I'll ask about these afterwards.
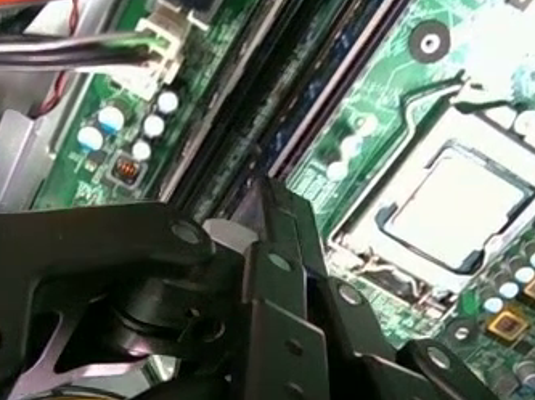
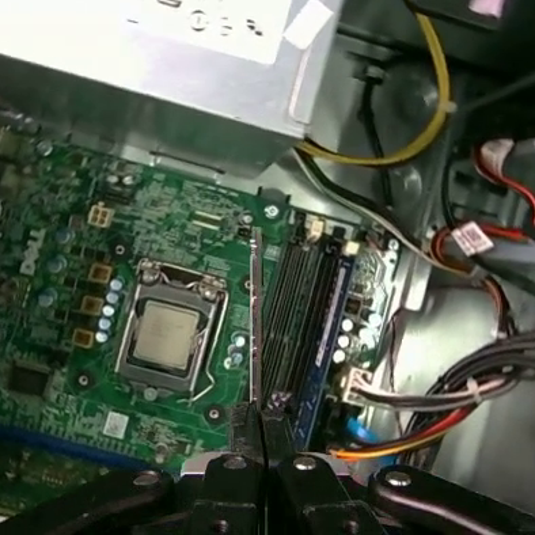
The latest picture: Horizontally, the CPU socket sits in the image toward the left.
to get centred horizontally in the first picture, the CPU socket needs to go left.
